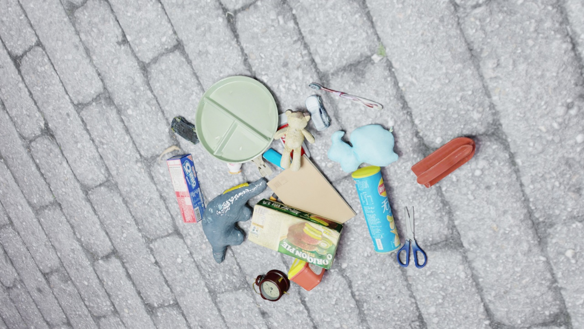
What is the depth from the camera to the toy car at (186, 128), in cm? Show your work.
Edge pixels: (171, 122), (198, 140)
True size across the view ≈ 9.5 cm
Apparent size = √((198 - 171)² + (140 - 122)²) = 32 px
Focal length ≈ 420 px
Distance from the camera = focal length × true size / apparent size = 420 × 9.5 / 32 = 124.7 cm
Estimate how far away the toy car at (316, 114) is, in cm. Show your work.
Edge pixels: (310, 95), (325, 129)
True size across the view ≈ 9.1 cm
Apparent size = √((325 - 310)² + (129 - 95)²) = 37 px
Distance from the camera = focal length × true size / apparent size = 420 × 9.1 / 37 = 103.3 cm
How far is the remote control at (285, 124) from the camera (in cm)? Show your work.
Edge pixels: (284, 112), (307, 157)
True size across the view ≈ 13.0 cm
Apparent size = √((307 - 284)² + (157 - 112)²) = 51 px
Distance from the camera = focal length × true size / apparent size = 420 × 13.0 / 51 = 107.1 cm
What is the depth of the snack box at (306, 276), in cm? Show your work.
Edge pixels: (289, 268), (320, 281)
True size across the view ≈ 9.4 cm
Apparent size = √((320 - 289)² + (281 - 268)²) = 34 px
Distance from the camera = focal length × true size / apparent size = 420 × 9.4 / 34 = 116.1 cm
